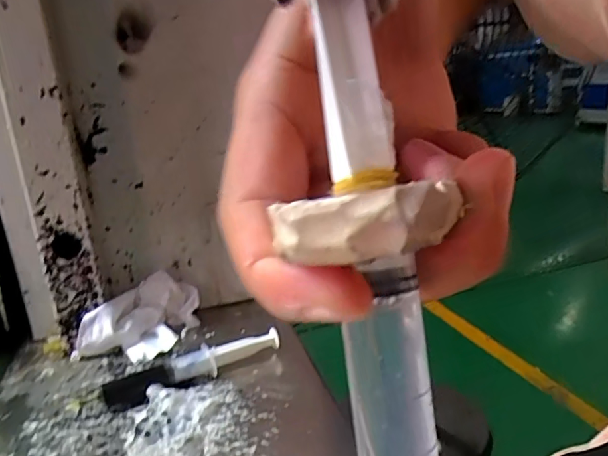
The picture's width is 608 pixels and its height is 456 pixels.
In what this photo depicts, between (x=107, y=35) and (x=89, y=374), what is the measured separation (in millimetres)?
269

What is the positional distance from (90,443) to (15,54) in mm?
274

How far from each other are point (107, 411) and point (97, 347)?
0.292 ft

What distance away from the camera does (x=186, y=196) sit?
0.453m

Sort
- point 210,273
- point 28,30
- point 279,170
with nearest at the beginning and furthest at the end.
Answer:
point 279,170 → point 28,30 → point 210,273

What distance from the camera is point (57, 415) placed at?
33.9cm

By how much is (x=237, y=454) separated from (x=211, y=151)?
0.261 meters

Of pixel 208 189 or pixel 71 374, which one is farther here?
pixel 208 189

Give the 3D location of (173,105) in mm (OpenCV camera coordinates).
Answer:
(-112, -105, 429)

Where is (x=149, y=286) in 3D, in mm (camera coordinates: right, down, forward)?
(-140, 53, 448)

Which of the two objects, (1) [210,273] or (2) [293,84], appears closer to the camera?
(2) [293,84]

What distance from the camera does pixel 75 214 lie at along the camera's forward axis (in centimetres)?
39.5

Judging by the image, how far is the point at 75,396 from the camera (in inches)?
14.31

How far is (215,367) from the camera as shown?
14.43 inches

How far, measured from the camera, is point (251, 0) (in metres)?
0.428

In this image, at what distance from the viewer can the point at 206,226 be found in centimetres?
46.3

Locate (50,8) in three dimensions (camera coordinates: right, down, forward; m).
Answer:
(-0.189, -0.164, 0.373)

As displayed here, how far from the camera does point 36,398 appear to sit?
36.5 centimetres

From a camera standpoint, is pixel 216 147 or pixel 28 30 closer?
pixel 28 30

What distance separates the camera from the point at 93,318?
0.411 meters

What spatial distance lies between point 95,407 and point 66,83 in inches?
9.98

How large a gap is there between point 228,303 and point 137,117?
0.625ft

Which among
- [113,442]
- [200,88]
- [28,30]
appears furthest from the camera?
[200,88]
